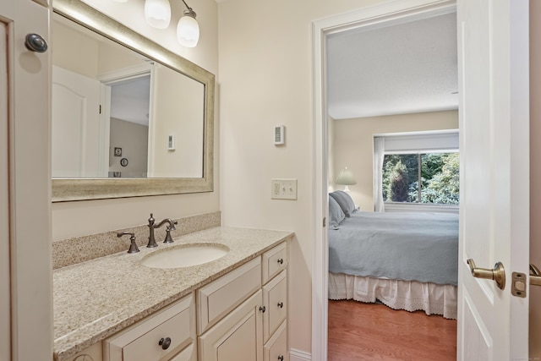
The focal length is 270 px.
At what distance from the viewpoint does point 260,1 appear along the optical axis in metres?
1.74

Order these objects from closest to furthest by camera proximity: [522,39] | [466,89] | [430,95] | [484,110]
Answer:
[522,39] → [484,110] → [466,89] → [430,95]

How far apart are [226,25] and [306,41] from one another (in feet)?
1.99

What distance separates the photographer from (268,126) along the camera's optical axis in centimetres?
171

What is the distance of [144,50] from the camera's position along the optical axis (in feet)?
4.38

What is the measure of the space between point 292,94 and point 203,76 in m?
0.58

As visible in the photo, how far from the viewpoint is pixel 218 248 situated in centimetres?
139

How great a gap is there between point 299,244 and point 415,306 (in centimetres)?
148

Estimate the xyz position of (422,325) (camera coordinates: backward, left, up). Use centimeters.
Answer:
(-215, -121, -115)

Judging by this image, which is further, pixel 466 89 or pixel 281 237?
pixel 281 237

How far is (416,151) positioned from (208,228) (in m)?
4.85

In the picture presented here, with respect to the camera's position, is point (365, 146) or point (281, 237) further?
point (365, 146)

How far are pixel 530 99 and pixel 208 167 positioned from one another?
1.53m

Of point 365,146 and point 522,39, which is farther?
point 365,146

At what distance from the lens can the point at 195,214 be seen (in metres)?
1.68

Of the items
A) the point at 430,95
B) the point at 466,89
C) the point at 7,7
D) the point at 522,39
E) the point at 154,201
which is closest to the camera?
the point at 7,7

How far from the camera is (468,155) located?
1018mm

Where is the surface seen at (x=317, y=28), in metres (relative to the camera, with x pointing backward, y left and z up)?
(-1.56, -0.27, 0.88)

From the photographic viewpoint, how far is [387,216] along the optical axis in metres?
3.63

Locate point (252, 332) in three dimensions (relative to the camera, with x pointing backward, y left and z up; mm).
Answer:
(-1192, 80, -672)

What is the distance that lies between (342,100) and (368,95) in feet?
1.24

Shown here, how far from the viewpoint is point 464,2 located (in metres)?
1.06

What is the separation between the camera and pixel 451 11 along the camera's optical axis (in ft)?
4.50
